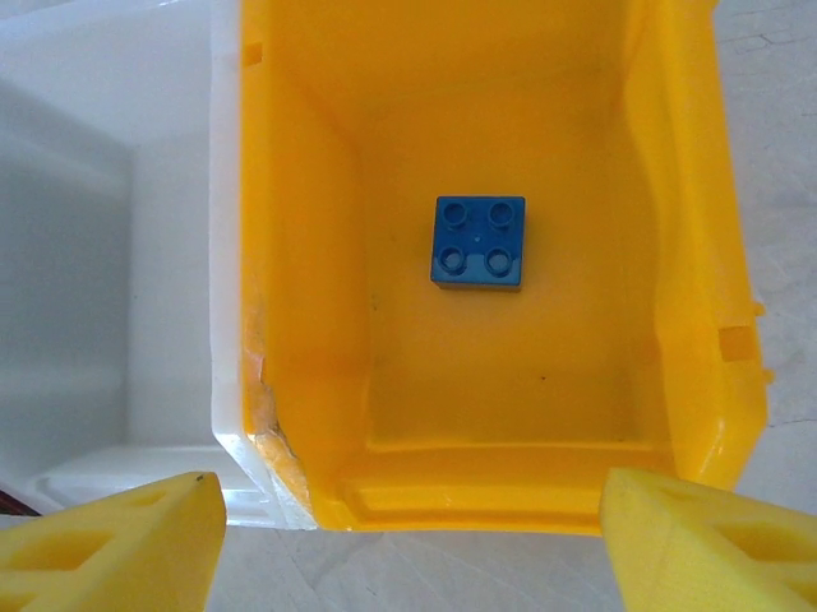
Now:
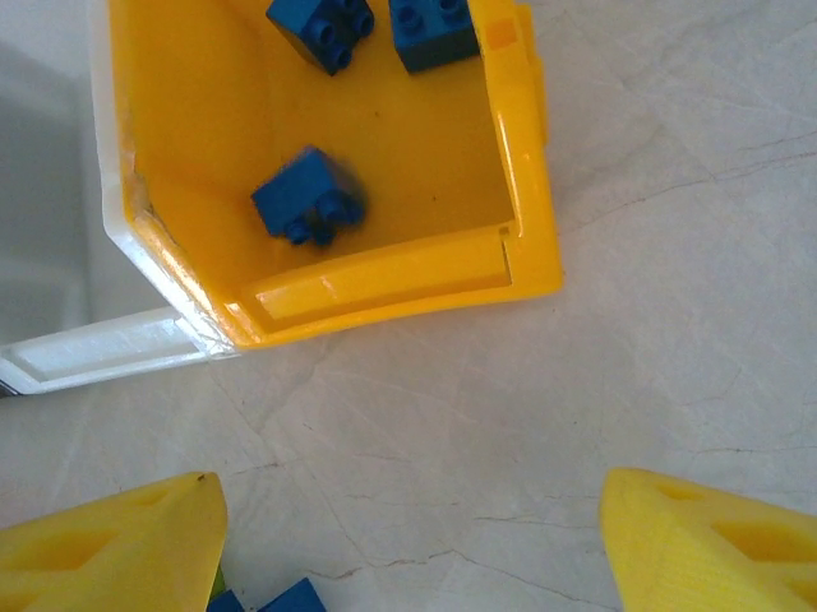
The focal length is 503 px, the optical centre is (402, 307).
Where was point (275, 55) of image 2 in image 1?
[375, 176]
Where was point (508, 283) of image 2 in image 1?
hidden
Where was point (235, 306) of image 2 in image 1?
[336, 502]
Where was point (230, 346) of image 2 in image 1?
[314, 527]
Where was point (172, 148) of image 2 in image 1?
[294, 335]
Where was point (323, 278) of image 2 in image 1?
[443, 492]
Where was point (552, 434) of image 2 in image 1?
out of view
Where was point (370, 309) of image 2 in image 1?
[485, 522]
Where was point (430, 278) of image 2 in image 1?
[562, 510]
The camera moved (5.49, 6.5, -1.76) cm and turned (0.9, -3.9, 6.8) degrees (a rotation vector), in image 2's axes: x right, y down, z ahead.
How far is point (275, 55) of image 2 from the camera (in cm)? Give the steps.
In image 1: (375, 176)
Lens distortion: small
With the camera's turn undone = (375, 176) rotated by (-0.9, 3.9, -6.8) degrees = (394, 187)
Parallax in y = 187 - 55 = 132 px
Pixels from centre = 187 - 307 = -120 px
Depth = (focal length · move down - pixels from centre · move ahead) / parallax = (503 · 6.5 - (-120) · (-1.76)) / 132 = (3269.5 - 211.2) / 132 = 3058.3 / 132 = 23.2 cm
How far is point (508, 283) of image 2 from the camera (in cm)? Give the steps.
In image 1: hidden, so can't triangulate
Estimated depth ≈ 15.6 cm
